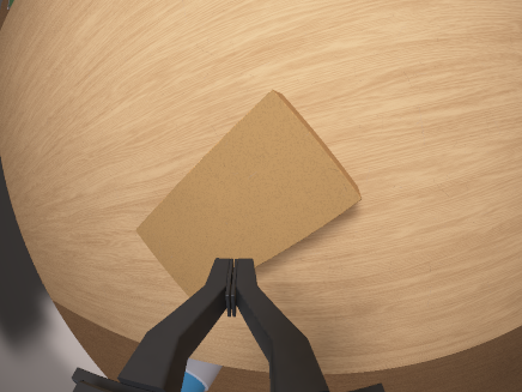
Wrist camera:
Identify whether pixel <211, 361> is left or right of the gripper in the image.
Answer:
left
With respect to the gripper, is pixel <428, 204> located on the left or on the right?
Answer:
right
In the gripper's frame of reference, is the box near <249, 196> up or down from the jaws' axis, and how much?
Answer:
1.5 centimeters up
Robot, how far up or down in your own frame do you need to shift to line up with pixel <211, 361>?
Answer:
30.8 centimeters down
